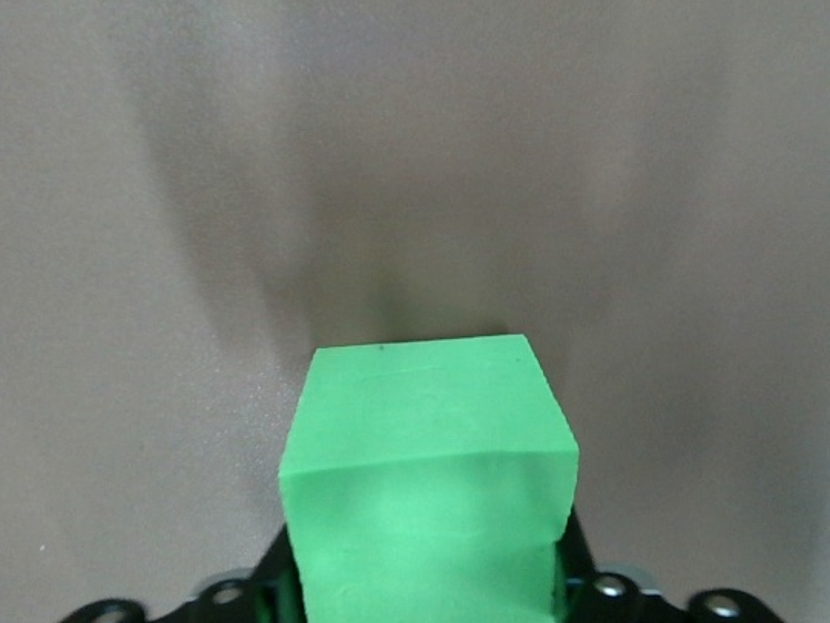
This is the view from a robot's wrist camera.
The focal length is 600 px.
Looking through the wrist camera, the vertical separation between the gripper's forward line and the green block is 33 millimeters up.
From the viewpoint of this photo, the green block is 120 millimeters away.
